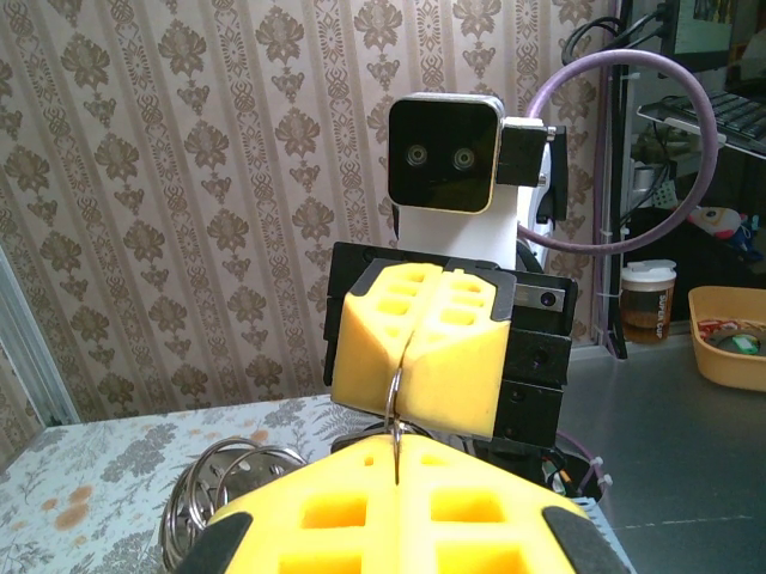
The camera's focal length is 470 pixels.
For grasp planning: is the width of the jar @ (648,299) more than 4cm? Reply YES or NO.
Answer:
YES
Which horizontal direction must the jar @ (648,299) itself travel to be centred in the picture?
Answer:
left
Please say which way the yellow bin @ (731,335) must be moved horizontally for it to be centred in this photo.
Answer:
left
